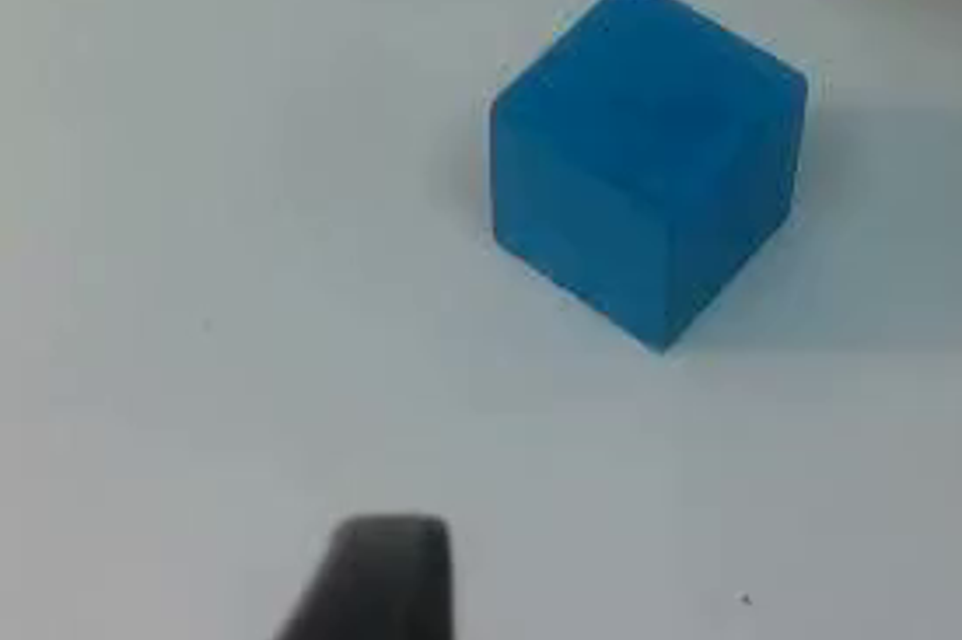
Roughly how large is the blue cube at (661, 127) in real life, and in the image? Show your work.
Physical size ≈ 6.6 cm
Edge pixels: (556, 281), (726, 33)
Size in the image = √((726 − 556)² + (281 − 33)²) = 301 px
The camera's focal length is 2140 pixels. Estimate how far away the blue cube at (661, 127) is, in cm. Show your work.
Distance from the camera = focal length × physical size / size in the image = 2140 × 6.6 / 301 = 46.9 cm
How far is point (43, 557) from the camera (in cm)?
43.5
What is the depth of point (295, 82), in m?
0.515
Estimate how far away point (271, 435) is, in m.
0.452
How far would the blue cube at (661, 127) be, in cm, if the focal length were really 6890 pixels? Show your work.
Distance from the camera = focal length × physical size / size in the image = 6890 × 6.6 / 301 = 151.1 cm
